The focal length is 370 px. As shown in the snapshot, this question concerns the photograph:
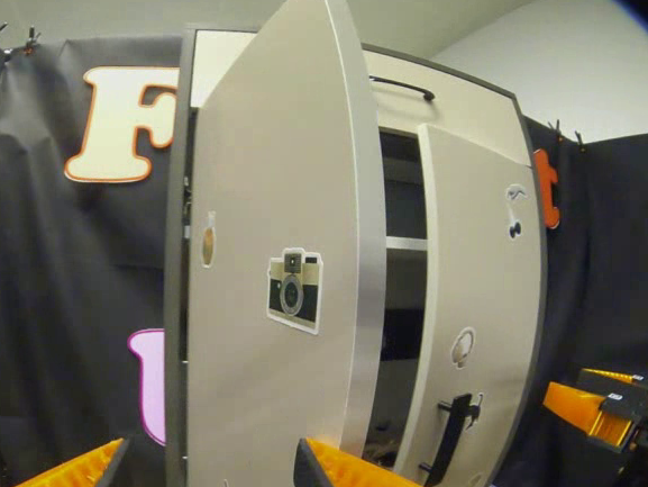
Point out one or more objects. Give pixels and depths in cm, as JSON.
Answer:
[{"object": "grey shoe cabinet", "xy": [453, 108], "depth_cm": 46.8}]

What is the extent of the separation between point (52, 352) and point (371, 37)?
2141 mm

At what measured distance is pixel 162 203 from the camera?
1.943 ft

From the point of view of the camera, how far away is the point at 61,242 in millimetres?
512

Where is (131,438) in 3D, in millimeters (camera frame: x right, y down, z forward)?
(-350, 429, 524)

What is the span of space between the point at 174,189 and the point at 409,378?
0.62 m

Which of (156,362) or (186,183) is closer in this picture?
(186,183)

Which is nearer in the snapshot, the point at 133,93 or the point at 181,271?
the point at 181,271

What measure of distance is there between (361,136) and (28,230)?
626 millimetres

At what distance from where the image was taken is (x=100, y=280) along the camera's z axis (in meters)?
0.54

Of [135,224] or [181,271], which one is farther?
[135,224]

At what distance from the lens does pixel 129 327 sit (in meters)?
0.55

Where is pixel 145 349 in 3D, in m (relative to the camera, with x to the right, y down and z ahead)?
(-0.314, 0.214, 0.557)

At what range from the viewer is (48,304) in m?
0.49

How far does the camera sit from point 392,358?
2.265 ft

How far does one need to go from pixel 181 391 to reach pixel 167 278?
0.14m

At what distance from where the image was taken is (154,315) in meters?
0.57

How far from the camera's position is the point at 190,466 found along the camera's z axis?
294mm
